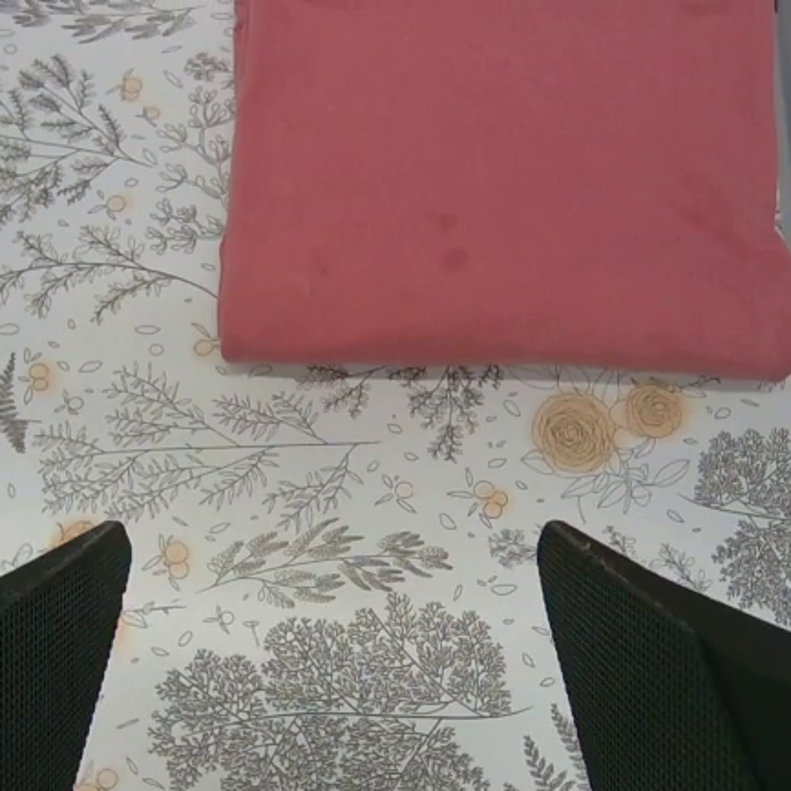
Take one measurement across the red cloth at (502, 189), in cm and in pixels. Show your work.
True size ≈ 25.4 cm
Edges: (232, 189), (775, 189)
Size in the image = 775 - 232 = 543 px
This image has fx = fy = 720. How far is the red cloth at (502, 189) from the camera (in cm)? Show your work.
Distance = focal length * true size / size in the image = 720 * 25.4 / 543 = 33.7 cm
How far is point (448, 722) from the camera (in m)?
0.31
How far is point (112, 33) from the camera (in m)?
0.38
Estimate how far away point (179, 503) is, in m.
0.33
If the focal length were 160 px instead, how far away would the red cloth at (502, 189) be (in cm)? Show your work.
Distance = focal length * true size / size in the image = 160 * 25.4 / 543 = 7.5 cm
